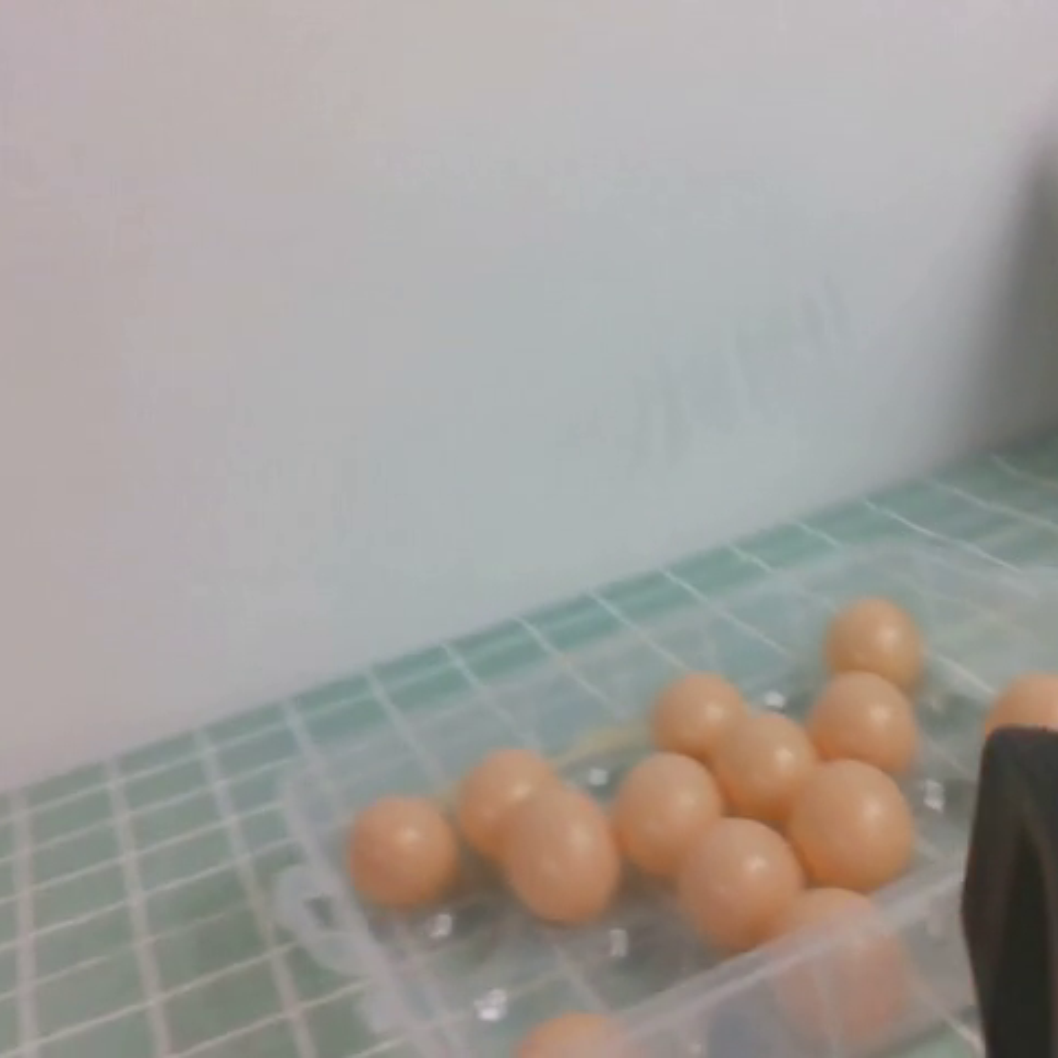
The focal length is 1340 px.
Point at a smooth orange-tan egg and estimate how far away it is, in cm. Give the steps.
Position in the image: (860, 715)
Edges: (812, 708), (918, 730)
Size in the image = √((918 − 812)² + (730 − 708)²) = 108 px
Physical size ≈ 4.2 cm
Distance = focal length × physical size ÷ size in the image = 1340 × 4.2 ÷ 108 = 52.1 cm
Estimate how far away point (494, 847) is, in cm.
52.5
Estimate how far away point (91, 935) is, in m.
0.571
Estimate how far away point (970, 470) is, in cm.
88.5
